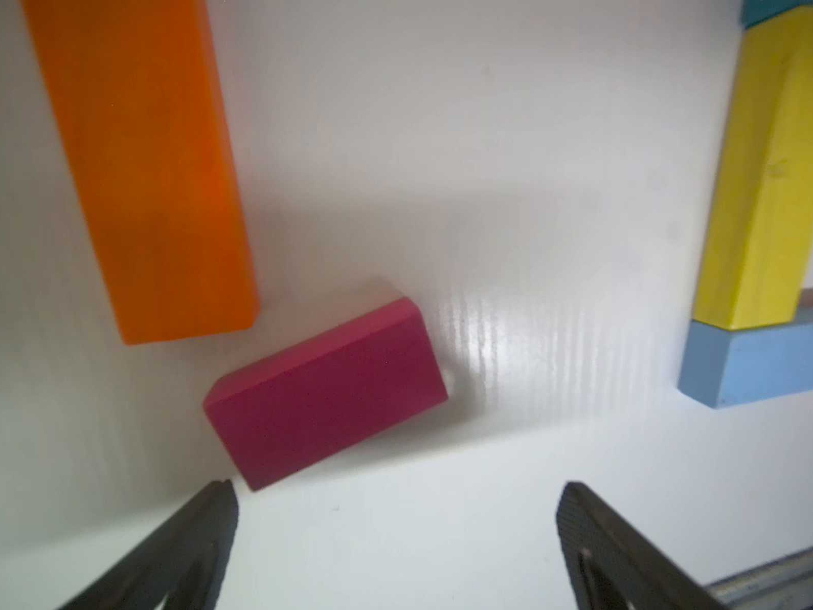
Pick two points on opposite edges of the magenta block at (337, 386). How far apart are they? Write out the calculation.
Physical size ≈ 5.8 cm
Opposite edges: (223, 441), (429, 343)
Size in the image = √((429 - 223)² + (441 - 343)²) = 228 px
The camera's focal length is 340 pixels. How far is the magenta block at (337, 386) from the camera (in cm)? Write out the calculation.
Distance from the camera = focal length · physical size / size in the image = 340 · 5.8 / 228 = 8.6 cm
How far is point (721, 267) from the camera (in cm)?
11.8
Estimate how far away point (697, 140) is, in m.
0.111
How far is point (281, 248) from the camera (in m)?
0.093
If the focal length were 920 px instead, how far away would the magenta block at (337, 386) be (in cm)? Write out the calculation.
Distance from the camera = focal length · physical size / size in the image = 920 · 5.8 / 228 = 23.4 cm
